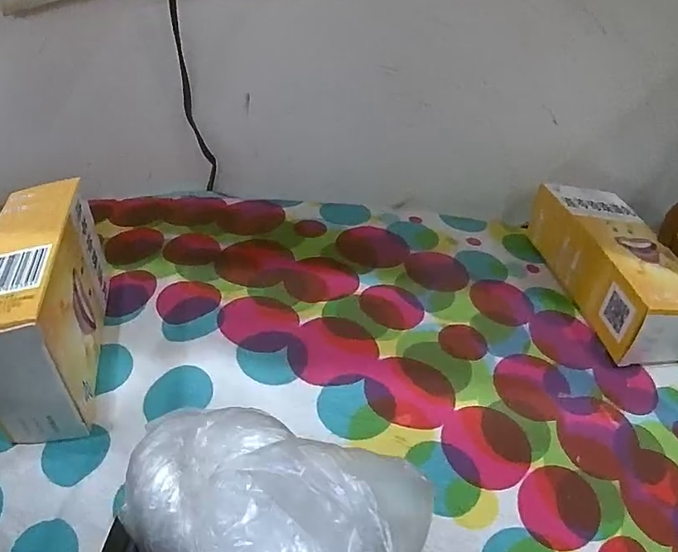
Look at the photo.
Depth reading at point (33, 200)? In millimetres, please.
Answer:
about 160 mm
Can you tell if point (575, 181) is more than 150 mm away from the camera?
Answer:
yep
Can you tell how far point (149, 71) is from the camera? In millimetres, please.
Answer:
about 225 mm
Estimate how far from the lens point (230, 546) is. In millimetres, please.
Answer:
about 75 mm
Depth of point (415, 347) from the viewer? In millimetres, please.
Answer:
about 177 mm
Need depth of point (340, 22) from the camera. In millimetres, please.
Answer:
about 209 mm
